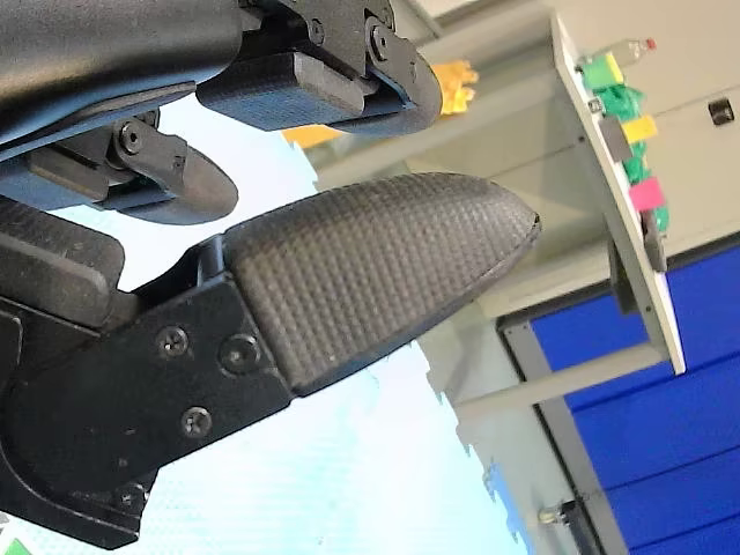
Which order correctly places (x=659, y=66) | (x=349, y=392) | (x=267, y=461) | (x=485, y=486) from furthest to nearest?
1. (x=659, y=66)
2. (x=485, y=486)
3. (x=349, y=392)
4. (x=267, y=461)

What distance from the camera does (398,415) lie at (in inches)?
20.50

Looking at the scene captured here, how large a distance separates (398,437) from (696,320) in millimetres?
3201

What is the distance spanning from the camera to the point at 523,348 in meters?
3.471

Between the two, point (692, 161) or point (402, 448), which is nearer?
point (402, 448)

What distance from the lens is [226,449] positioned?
0.362 meters

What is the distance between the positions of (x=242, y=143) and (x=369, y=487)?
225mm

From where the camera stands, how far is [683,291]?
3.185 meters

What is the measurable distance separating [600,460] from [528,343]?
0.818 m

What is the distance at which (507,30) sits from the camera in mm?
2733

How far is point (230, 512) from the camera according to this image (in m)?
0.348

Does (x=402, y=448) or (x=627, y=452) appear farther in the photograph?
(x=627, y=452)

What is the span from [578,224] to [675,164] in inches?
21.81

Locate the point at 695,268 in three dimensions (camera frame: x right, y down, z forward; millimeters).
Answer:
(1730, -215, 3117)

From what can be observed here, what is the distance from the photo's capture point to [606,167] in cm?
188.8

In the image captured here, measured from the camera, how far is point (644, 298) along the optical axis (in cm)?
200.8

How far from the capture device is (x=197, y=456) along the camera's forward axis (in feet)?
1.134

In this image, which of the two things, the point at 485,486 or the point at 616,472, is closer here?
the point at 485,486

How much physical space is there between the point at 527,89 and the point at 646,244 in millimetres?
555

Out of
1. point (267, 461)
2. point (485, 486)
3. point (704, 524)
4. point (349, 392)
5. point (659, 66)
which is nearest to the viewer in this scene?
point (267, 461)

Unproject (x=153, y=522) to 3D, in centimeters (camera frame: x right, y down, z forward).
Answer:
(-6.7, 8.5, 30.7)

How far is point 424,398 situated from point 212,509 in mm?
261

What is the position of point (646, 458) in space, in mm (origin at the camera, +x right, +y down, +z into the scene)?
(1701, 730, 3574)
